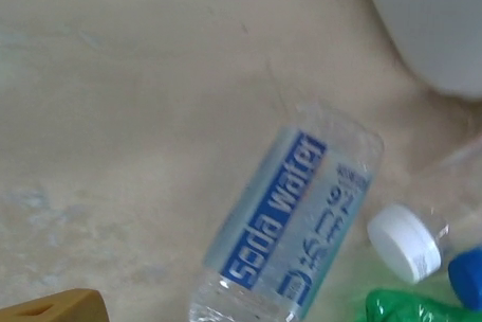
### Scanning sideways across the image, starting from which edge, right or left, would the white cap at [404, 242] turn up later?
left

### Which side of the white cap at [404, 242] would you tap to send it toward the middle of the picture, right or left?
right

